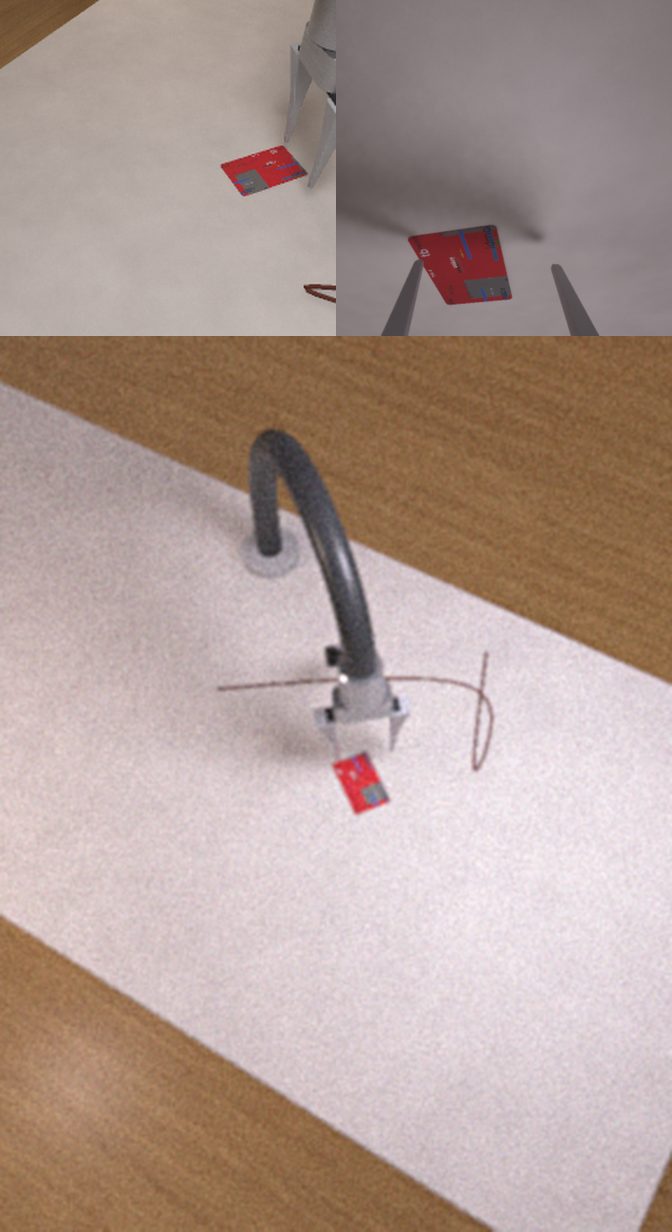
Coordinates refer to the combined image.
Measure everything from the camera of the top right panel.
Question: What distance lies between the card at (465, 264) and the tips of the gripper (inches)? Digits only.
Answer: 1.2

